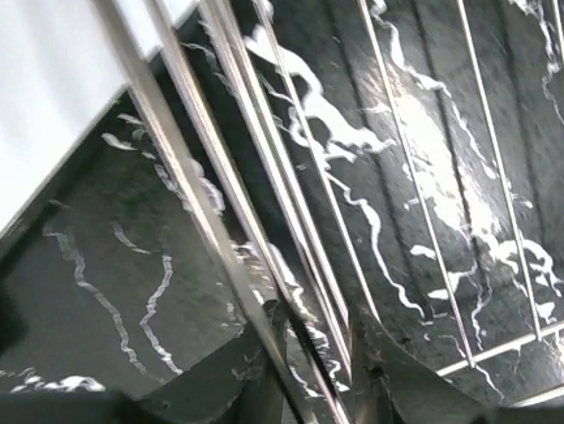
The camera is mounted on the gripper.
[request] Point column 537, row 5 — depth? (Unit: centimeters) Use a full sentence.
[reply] Along the camera's viewing axis, point column 537, row 5 is 18.6 centimeters out.
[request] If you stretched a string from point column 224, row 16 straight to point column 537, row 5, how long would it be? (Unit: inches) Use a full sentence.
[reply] Point column 224, row 16 and point column 537, row 5 are 4.5 inches apart.
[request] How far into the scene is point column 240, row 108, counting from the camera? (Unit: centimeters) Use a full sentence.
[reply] Point column 240, row 108 appears at a camera distance of 19.3 centimeters.
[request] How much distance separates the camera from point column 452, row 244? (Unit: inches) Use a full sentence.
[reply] The camera sees point column 452, row 244 at a depth of 8.3 inches.
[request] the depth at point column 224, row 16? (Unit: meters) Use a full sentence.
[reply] In camera coordinates, point column 224, row 16 has a depth of 0.184 meters.
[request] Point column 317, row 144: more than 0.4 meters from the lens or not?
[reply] No.
